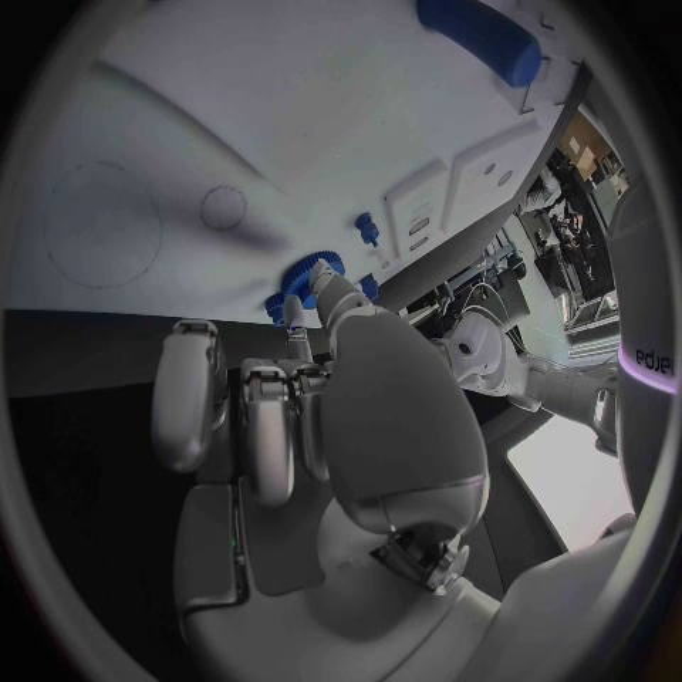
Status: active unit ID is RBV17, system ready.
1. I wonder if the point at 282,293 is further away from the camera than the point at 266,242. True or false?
true
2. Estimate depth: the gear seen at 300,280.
around 15.0 centimeters
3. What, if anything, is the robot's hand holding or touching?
Its fingertips appear to be touching a large blue gear.
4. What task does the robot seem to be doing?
It seems to be picking up or handling blue gears on a white work surface.
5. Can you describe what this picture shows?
A grey robot hand reaches toward blue gears at the edge of a white work surface, with a cluttered room in the background.
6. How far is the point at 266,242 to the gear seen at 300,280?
around 4.4 centimeters
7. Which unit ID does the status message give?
RBV17
